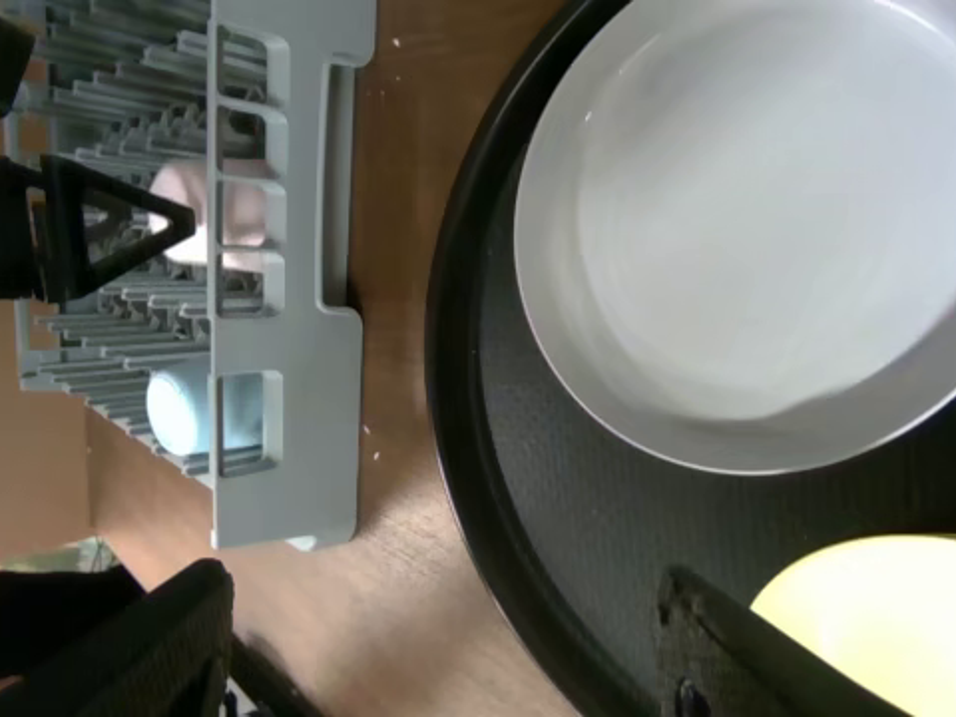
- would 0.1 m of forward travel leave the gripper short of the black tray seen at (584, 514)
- Yep.
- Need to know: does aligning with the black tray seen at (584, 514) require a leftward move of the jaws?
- Nope.
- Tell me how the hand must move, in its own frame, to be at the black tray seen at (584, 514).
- 0.070 m to the right; 0.128 m down; 0.183 m forward.
